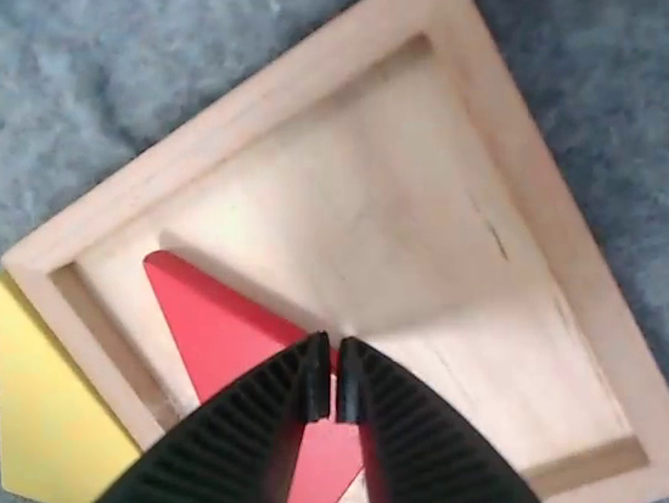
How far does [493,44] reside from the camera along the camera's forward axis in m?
0.104

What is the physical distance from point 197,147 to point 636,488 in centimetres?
13.1

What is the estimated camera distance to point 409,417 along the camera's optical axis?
98 millimetres

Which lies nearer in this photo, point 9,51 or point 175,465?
point 175,465

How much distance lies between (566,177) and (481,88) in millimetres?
25

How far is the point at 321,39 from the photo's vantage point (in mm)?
113

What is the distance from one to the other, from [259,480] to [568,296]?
76 millimetres

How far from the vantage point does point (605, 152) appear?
0.354 ft

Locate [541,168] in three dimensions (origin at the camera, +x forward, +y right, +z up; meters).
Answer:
(0.111, 0.043, 0.017)

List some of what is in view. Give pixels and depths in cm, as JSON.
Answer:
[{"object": "red triangle", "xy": [214, 319], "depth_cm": 13.2}, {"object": "tray", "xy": [537, 179], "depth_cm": 11.2}]

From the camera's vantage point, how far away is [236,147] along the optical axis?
0.402 feet

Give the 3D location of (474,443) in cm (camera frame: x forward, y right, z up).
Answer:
(9.1, 2.4, -3.3)

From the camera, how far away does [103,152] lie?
13.4 cm

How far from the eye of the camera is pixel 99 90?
0.129m

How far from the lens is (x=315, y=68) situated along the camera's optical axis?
0.378ft

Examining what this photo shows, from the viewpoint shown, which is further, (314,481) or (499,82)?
(314,481)

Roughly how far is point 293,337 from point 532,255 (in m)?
0.059

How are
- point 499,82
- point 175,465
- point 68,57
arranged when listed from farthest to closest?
point 68,57, point 499,82, point 175,465
